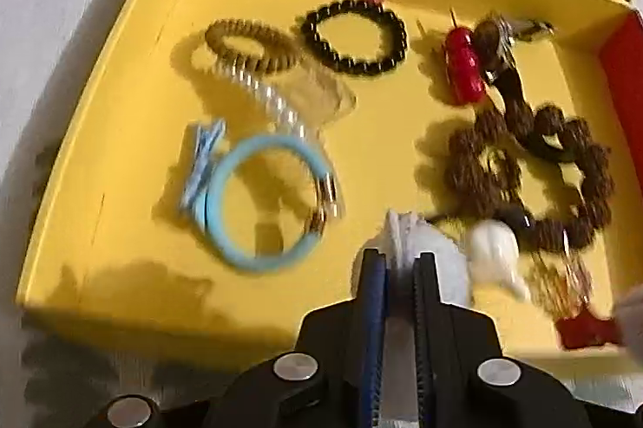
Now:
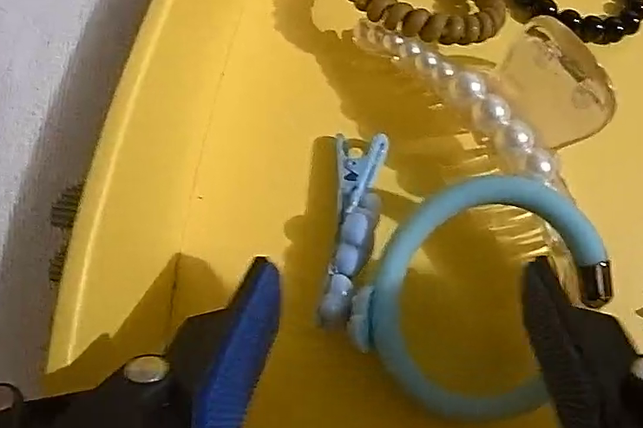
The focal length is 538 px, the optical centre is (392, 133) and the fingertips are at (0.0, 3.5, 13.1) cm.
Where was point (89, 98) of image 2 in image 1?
[63, 100]
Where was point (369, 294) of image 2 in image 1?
[205, 197]
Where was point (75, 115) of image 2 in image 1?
[53, 108]
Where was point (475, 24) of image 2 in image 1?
[285, 63]
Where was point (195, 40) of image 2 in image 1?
[123, 67]
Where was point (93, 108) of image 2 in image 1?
[63, 105]
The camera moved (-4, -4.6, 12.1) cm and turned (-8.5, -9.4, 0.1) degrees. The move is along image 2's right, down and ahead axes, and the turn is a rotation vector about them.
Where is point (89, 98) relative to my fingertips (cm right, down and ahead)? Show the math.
In image 1: (63, 100)
Lens distortion: too large to triangulate
Depth: about 14.8 cm
Right of the camera: about -9.4 cm
Down from the camera: about -1.1 cm
From the fingertips = (right, down, depth) - fingertips = (-9.4, -1.1, 14.8) - (0.0, 3.5, 13.1) = (-9.4, -4.6, 1.7) cm
Between the fingers? no
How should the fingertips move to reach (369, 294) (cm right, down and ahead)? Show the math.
In image 1: (205, 197)
Lens distortion: small
Corrected for the turn = (205, 197) rotated by (8.5, 9.4, -0.1) degrees = (300, 116)
Disparity in y = 116 - 294 = -178 px
Pixels from centre = 116 - 133 = -17 px
Depth = (focal length * move down - pixels from centre * move ahead) / disparity = (538 * (-4.6) - (-17) * 12.1) / (-178) = (-2474.8 - (-205.7)) / (-178) = -2269.1 / (-178) = 12.7 cm
Right of the camera = (x - centre x) * depth / focal length = (369 - 392) * 12.7 / 538 = -0.5 cm
Down from the camera = (y - centre y) * depth / focal length = (294 - 133) * 12.7 / 538 = 3.8 cm
From the fingertips = (right, down, depth) - fingertips = (-0.5, 3.8, 12.7) - (0.0, 3.5, 13.1) = (-0.5, 0.3, -0.4) cm
Between the fingers? yes
